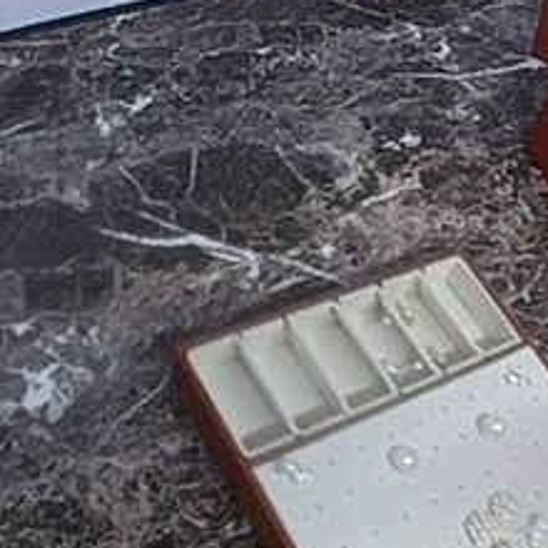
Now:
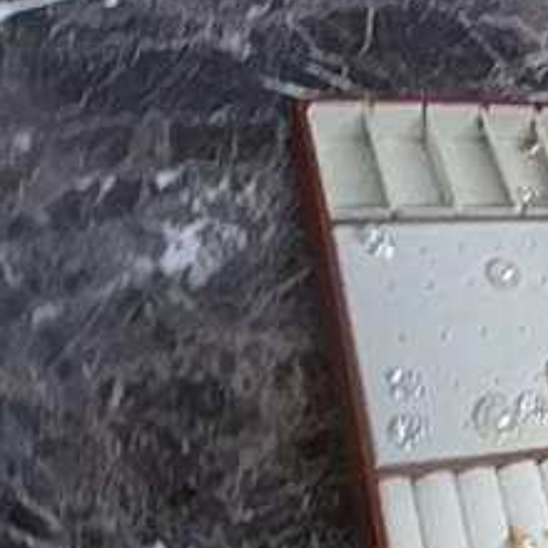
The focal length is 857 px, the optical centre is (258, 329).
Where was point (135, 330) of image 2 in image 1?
[6, 462]
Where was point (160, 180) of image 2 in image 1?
[18, 330]
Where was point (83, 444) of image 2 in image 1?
out of view
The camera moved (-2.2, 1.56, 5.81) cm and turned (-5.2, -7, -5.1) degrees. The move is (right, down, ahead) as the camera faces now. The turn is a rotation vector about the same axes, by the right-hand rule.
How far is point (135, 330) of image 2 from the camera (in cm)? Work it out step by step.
Same point in image 1: (6, 462)
Lens distortion: too large to triangulate
Depth by eye ~ 29.3 cm
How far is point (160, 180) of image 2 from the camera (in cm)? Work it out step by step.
Same point in image 1: (18, 330)
Lens distortion: too large to triangulate
Depth by eye ~ 32.5 cm
